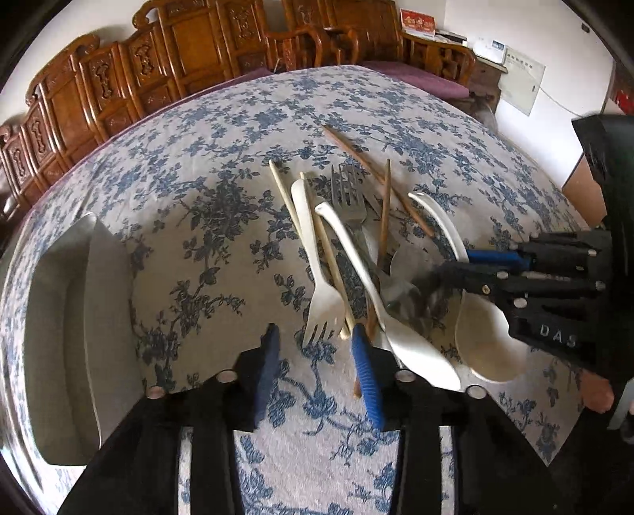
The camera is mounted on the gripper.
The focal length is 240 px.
The picture puts the point at (x=221, y=144) at a depth of 26.8cm.
The z-distance from the camera to the point at (x=260, y=466) is 10.2cm.
The additional distance from the camera to the point at (x=202, y=218), beyond the point at (x=132, y=287), is 3.4cm.
